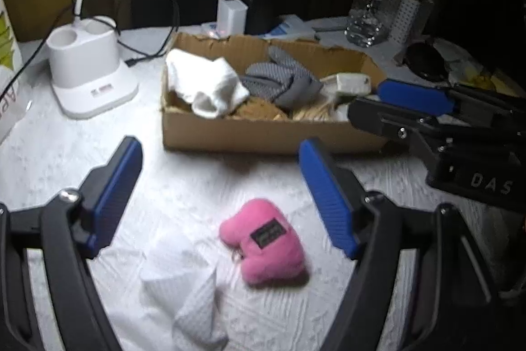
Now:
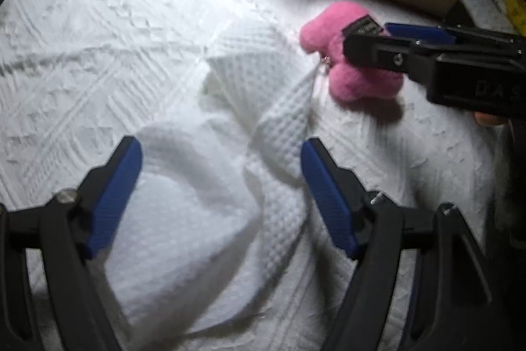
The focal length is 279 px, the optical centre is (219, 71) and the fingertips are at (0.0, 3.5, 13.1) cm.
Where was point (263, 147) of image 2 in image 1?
[182, 329]
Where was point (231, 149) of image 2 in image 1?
[162, 327]
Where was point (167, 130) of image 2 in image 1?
[121, 318]
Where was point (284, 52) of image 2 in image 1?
[193, 268]
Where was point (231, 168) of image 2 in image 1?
[164, 339]
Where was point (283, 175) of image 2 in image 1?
[199, 342]
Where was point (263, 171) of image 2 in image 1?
[185, 342]
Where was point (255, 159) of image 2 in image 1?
[179, 336]
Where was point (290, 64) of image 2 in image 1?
[197, 277]
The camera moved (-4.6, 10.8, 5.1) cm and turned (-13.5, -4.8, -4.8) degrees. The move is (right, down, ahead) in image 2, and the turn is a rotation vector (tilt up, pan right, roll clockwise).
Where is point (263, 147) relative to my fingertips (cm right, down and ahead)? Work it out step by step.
In image 1: (182, 329)
Lens distortion: too large to triangulate
Depth by eye: about 11.7 cm
Right of the camera = (x - centre x) * depth / focal length = (263 - 219) * 11.7 / 279 = 1.8 cm
Down from the camera = (y - centre y) * depth / focal length = (147 - 71) * 11.7 / 279 = 3.2 cm
From the fingertips = (right, down, depth) - fingertips = (1.8, 3.2, 11.7) - (0.0, 3.5, 13.1) = (1.8, -0.3, -1.4) cm
Would the fingertips close on that exact spot? yes
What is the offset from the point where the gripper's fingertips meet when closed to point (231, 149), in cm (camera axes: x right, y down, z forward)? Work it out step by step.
In image 1: (162, 327)
Lens distortion: too large to triangulate
Depth by eye: about 12.1 cm
Right of the camera = (x - centre x) * depth / focal length = (231 - 219) * 12.1 / 279 = 0.5 cm
Down from the camera = (y - centre y) * depth / focal length = (149 - 71) * 12.1 / 279 = 3.4 cm
From the fingertips = (right, down, depth) - fingertips = (0.5, 3.4, 12.1) - (0.0, 3.5, 13.1) = (0.5, -0.1, -1.0) cm
Would the fingertips close on that exact spot? yes
